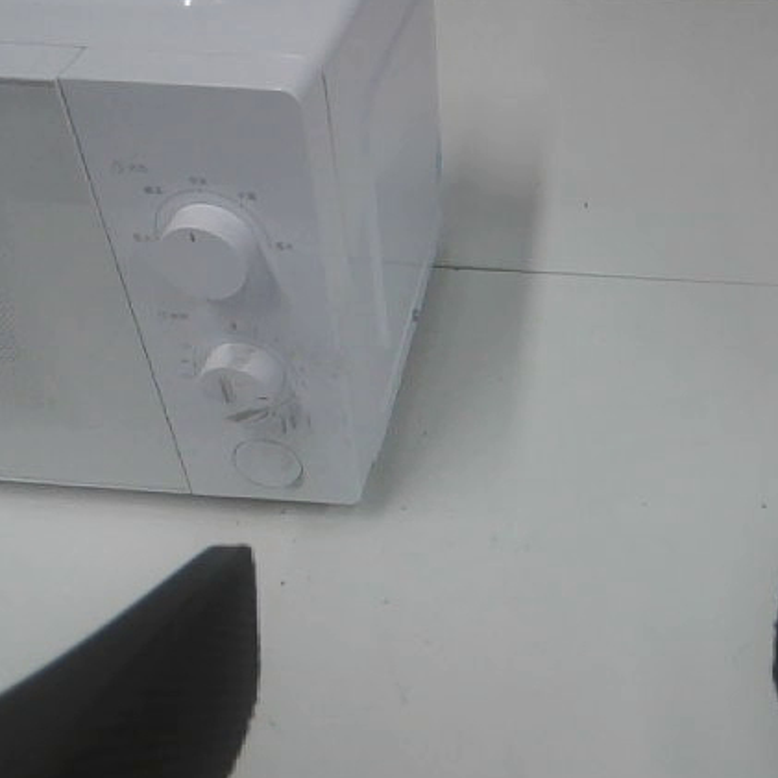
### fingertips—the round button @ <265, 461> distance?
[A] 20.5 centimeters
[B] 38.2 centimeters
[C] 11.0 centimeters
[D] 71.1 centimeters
[B]

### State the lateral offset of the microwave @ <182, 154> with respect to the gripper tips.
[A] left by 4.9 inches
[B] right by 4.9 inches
[A]

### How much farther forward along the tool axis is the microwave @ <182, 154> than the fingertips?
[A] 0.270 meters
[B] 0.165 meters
[A]

